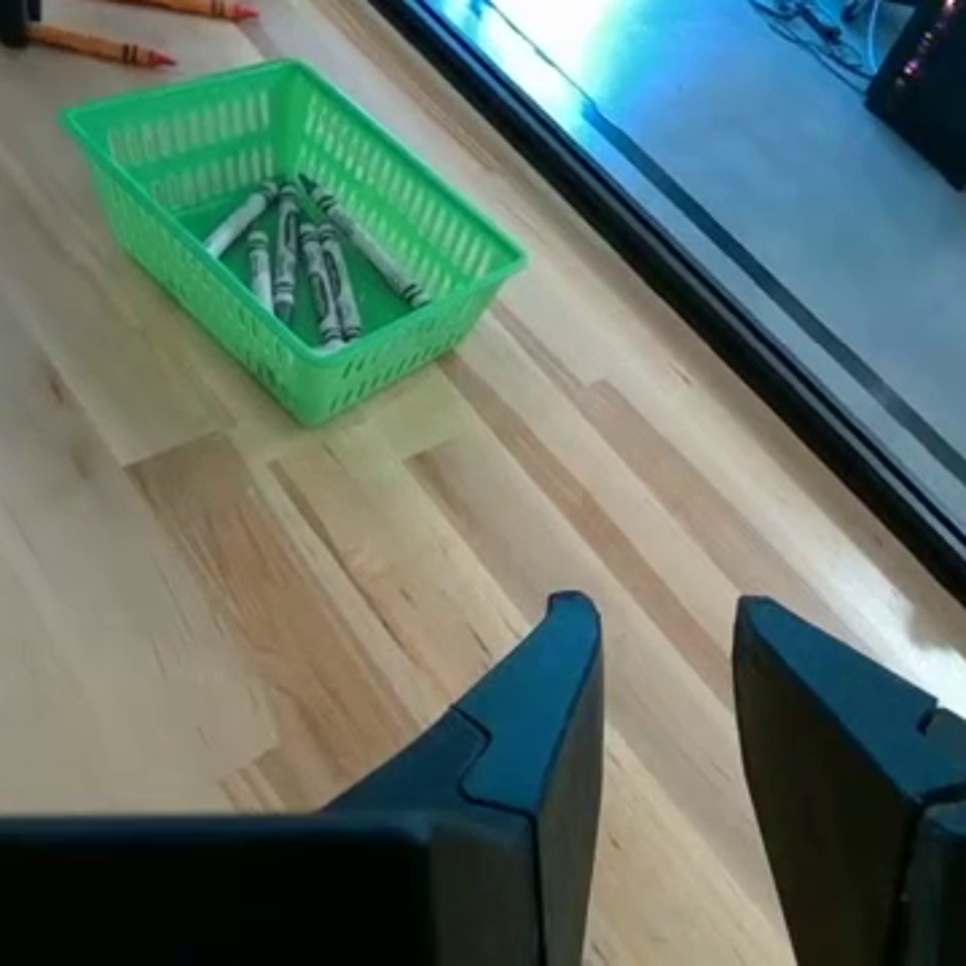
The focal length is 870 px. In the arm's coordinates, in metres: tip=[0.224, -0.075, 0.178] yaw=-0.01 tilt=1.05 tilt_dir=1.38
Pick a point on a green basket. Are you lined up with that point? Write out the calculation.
Green basket: pixel (186, 143)
Where the gripper would land, going straight down: (441, 934)
Offset right in the picture ~ -0.147 m
Offset up in the picture ~ 0.287 m
Picture right, in the arm's axes = (cos(yaw), sin(yaw)) = (cos(-0.01), sin(-0.01)) = (1.000, -0.010)
Picture up, in the arm's axes = (-sin(yaw), cos(yaw)) = (0.010, 1.000)
Move = offset right * picture right + offset up * picture up = -0.147 * (1.000, -0.010) + 0.287 * (0.010, 1.000) = (-0.144, 0.288) m
Target = tip + move = (0.224, -0.075) + (-0.144, 0.288) = (0.080, 0.213) m
Length of the move = sqrt((-0.144)**2 + 0.288**2) = 0.322 m
Lined up (within 0.02 m)? 0.322 >= 0.02, so no
